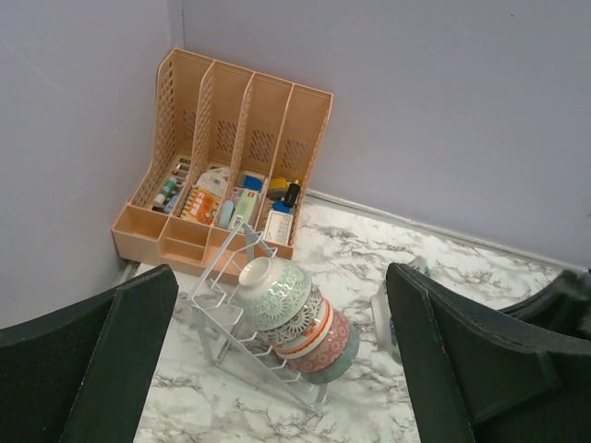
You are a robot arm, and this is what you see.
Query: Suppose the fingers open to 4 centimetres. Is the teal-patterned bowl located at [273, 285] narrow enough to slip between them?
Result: No.
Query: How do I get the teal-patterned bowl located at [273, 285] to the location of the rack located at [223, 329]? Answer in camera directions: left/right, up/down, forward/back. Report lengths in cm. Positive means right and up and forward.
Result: (-7.1, -6.4, 1.9)
